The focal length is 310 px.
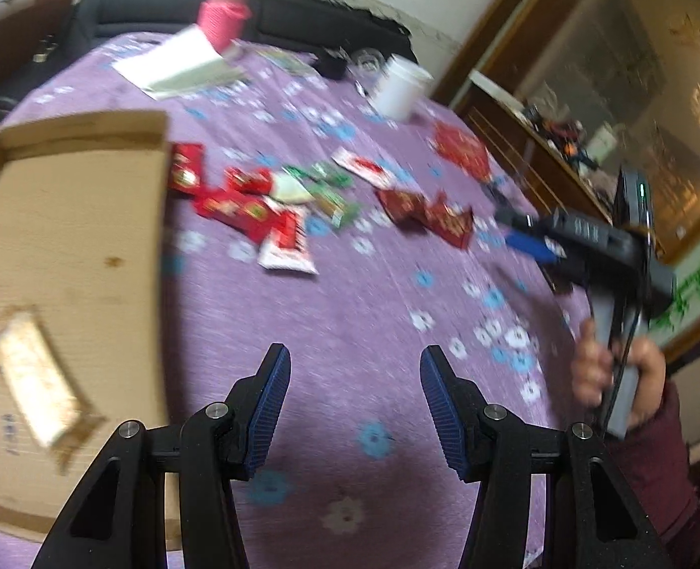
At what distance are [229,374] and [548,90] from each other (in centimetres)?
171.6

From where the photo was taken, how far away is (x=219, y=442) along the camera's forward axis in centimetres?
6.9

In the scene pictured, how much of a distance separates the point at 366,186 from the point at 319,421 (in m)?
0.249

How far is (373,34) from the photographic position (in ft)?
3.918

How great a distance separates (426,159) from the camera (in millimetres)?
446

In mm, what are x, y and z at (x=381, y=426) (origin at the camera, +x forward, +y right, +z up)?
(178, 19, -88)

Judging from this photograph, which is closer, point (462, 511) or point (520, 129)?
point (462, 511)

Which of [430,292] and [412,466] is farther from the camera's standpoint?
[430,292]

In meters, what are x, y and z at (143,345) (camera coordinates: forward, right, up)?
(0.143, -0.115, -0.034)

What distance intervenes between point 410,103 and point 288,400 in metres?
0.523

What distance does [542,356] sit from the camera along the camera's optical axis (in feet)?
0.947

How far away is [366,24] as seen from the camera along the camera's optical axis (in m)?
1.151

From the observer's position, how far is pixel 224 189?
0.225m

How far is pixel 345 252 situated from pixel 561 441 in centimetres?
21.4

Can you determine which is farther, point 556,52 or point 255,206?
point 556,52

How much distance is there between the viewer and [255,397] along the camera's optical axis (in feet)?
0.282

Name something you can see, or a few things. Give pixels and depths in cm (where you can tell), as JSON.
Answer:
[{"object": "pale packet", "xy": [36, 373]}, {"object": "bottle", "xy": [225, 15]}, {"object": "cardboard tray", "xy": [71, 232]}, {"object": "tabletop", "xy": [358, 312], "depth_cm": 22.4}]

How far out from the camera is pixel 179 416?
0.134 meters
